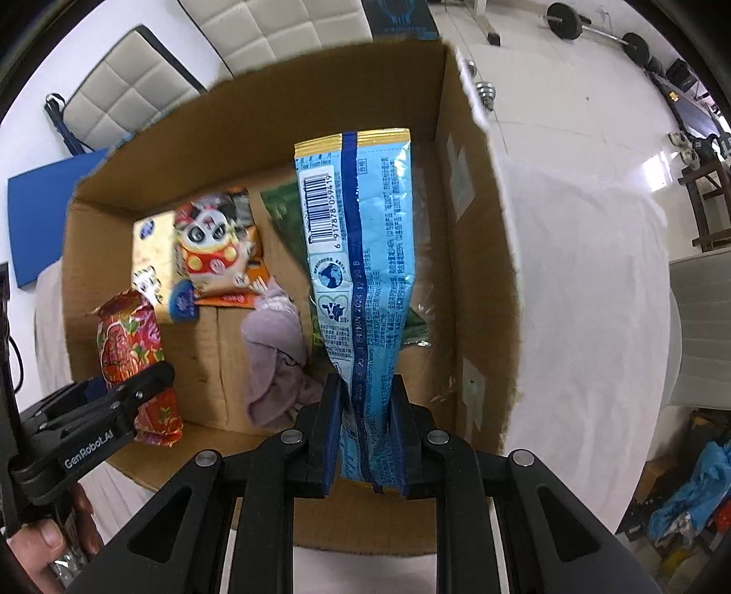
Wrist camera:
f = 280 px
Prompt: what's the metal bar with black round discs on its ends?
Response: barbell

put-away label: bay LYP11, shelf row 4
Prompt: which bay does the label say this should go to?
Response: bay LYP11

Prompt: How far does the long blue packet @ x=360, y=256 sit from the white cloth @ x=589, y=291 in centimetres? Round it. Tell me briefly.
Response: Close to 20 cm.

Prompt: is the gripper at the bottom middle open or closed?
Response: closed on something

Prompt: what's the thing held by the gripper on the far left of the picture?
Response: a shiny red packet

Prompt: Range to the point at x=466, y=217 in centimetres? Round it. Tell me briefly.
Response: Roughly 13 cm.

Prompt: Is the white cloth @ x=589, y=291 nearer to the point the photo was taken from than the point at x=493, y=252?
Response: No.

